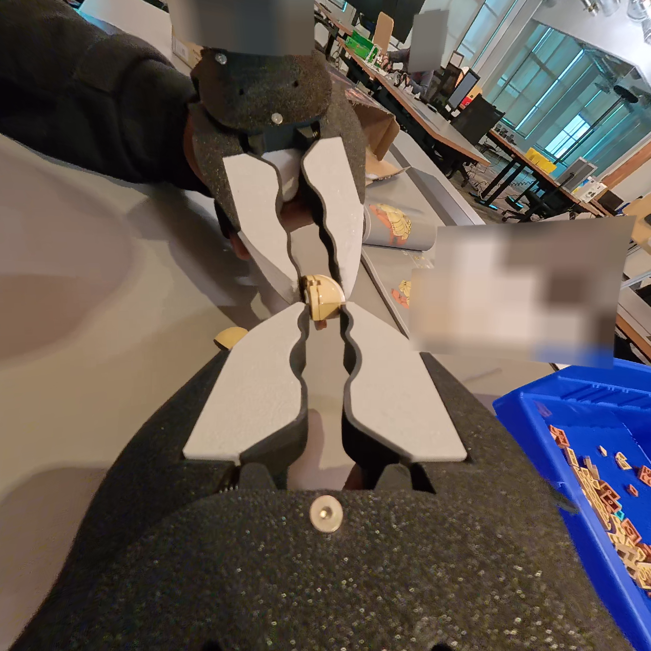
> Report the point-to-point distance between point x=620, y=139 and the instruction booklet seen at x=398, y=225.
7597 mm.
> Determine whether the instruction booklet seen at x=398, y=225 is positioned at a distance of less than 140 mm from the camera. (Y/N)
N.
> Of the two, point x=100, y=355 and point x=606, y=23, which one is farther back?
Point x=606, y=23.
> need distance point x=606, y=23 to point x=21, y=526
8632 mm.
> Say whether point x=221, y=446 is located less than 35 mm from the camera that shot this. (Y/N)
N.
> How far does the camera sit from point x=207, y=560?
44 mm.
> Depth estimate for point x=65, y=313, please.
155 mm.
